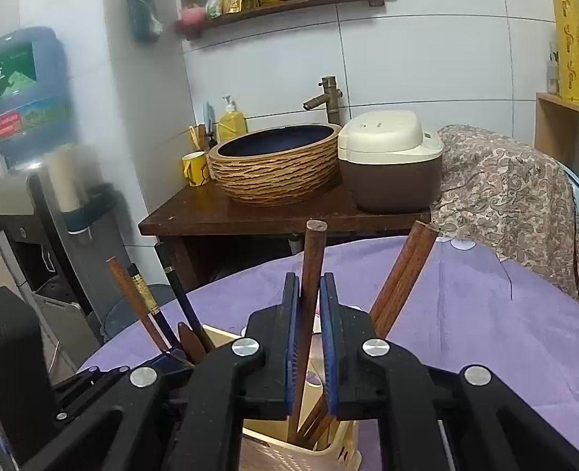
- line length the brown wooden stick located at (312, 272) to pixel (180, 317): 429 millimeters
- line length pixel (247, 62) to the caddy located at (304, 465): 1156 millimeters
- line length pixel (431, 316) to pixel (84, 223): 849 millimeters
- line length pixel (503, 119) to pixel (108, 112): 1287 millimeters
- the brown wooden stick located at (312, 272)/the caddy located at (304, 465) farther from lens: the caddy
